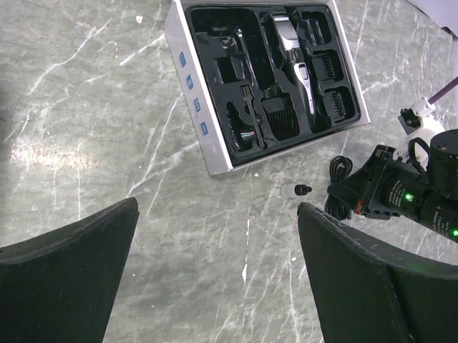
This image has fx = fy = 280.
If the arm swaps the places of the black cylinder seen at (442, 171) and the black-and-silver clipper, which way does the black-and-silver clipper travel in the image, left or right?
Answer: Right
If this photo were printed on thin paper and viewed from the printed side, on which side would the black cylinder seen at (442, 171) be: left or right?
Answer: Right
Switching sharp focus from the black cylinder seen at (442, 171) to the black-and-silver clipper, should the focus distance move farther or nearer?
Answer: Farther
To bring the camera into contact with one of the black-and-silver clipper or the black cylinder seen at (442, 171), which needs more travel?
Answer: The black-and-silver clipper
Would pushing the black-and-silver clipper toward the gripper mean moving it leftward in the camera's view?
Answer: Yes
